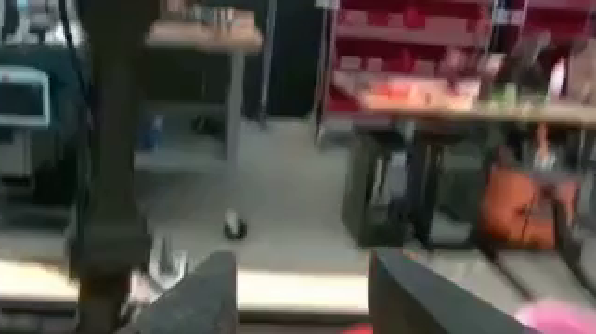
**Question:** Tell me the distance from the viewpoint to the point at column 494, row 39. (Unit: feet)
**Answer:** 15.2

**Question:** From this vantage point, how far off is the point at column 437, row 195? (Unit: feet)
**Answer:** 9.7

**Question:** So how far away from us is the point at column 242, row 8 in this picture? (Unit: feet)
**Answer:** 14.8

